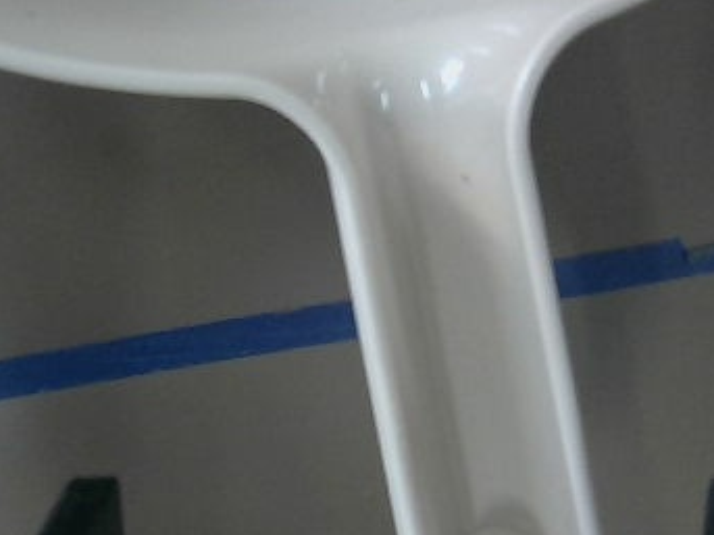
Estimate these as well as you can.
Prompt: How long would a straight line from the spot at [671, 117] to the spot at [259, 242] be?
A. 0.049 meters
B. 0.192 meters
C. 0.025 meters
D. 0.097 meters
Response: D. 0.097 meters

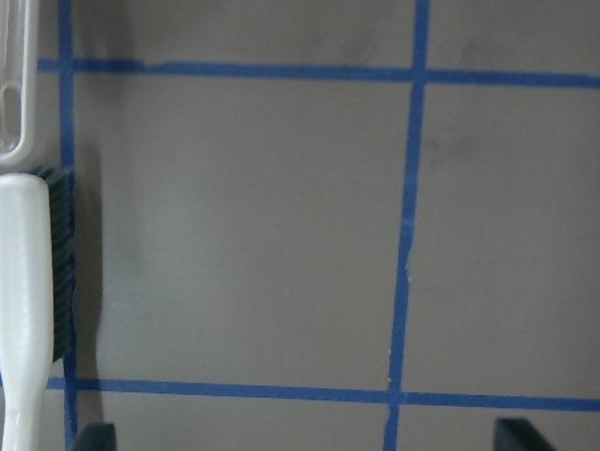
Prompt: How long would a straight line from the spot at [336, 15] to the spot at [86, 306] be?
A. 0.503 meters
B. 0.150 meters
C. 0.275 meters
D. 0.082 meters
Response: C. 0.275 meters

